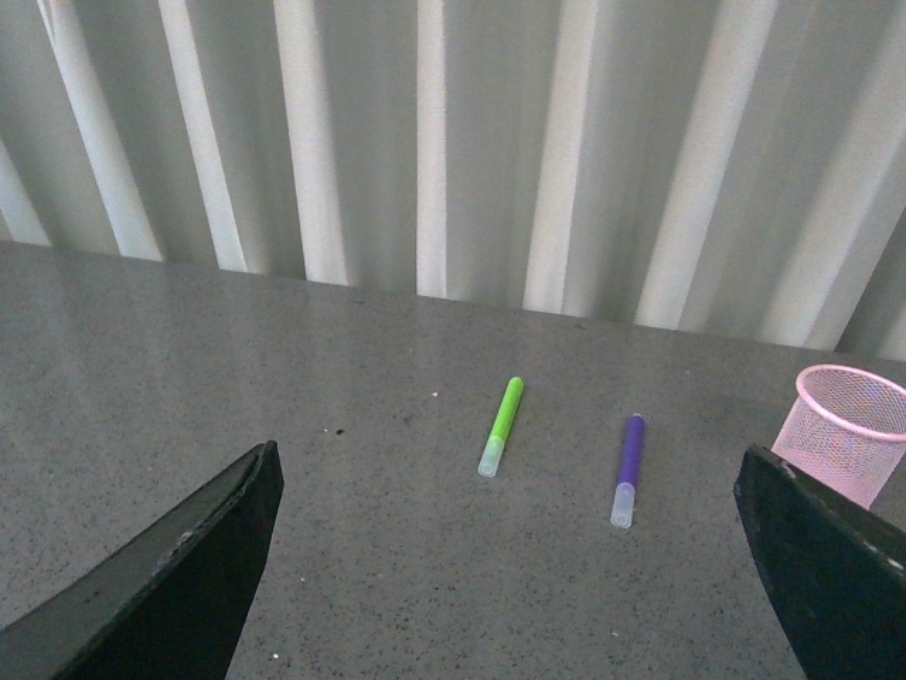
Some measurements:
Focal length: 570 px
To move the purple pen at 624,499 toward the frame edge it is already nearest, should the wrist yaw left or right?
Left.
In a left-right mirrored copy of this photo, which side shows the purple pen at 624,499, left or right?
Left.
